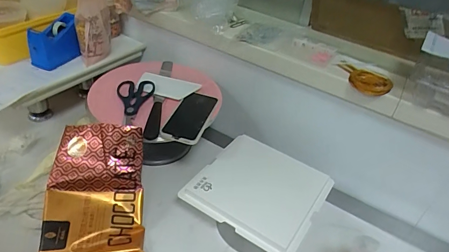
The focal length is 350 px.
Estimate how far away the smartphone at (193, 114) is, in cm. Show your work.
Edge pixels: (202, 94), (176, 139)
True size parallel to the image plane ~ 11.2 cm
Size in pixels = sqrt((202 - 176)**2 + (139 - 94)**2) = 52 px
Depth = focal length * true size / size in pixels = 350 * 11.2 / 52 = 75.4 cm
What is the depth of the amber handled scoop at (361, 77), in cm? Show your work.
Edge pixels: (336, 65), (392, 83)
True size parallel to the image plane ~ 11.9 cm
Size in pixels = sqrt((392 - 336)**2 + (83 - 65)**2) = 59 px
Depth = focal length * true size / size in pixels = 350 * 11.9 / 59 = 70.6 cm
